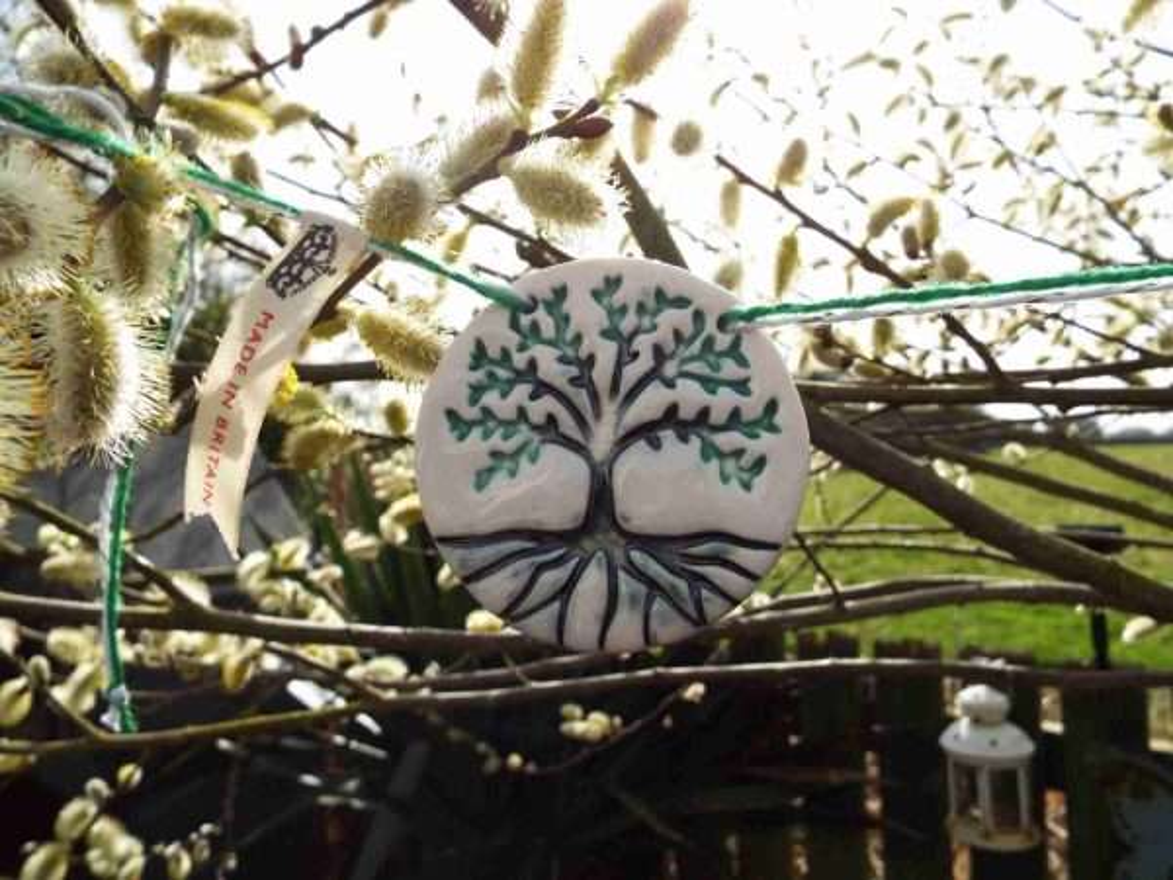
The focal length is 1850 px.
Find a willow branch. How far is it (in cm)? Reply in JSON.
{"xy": [865, 261], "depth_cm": 53.4}
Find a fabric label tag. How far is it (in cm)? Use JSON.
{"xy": [259, 364], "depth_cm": 36.2}
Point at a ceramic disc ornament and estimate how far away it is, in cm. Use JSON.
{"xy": [612, 456], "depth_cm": 38.0}
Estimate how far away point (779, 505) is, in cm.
37.7
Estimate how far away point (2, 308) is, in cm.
31.0
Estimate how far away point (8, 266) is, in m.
0.299
